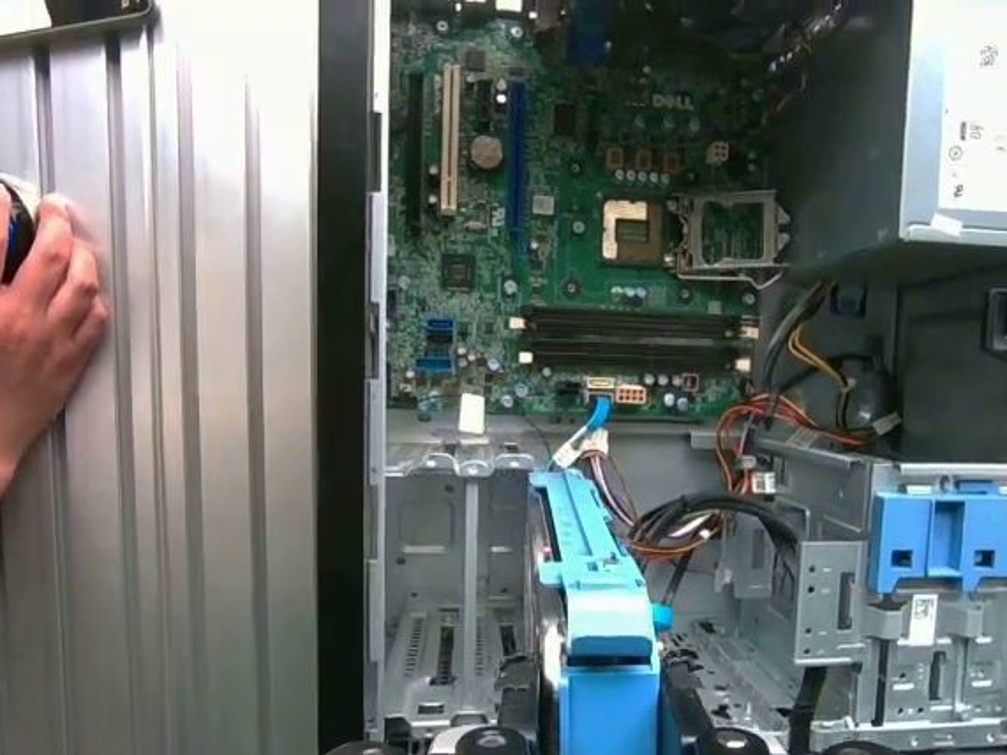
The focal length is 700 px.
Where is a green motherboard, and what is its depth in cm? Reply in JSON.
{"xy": [589, 228], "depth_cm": 45.2}
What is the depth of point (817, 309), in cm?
46.0
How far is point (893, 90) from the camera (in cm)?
33.4
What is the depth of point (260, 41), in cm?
42.8
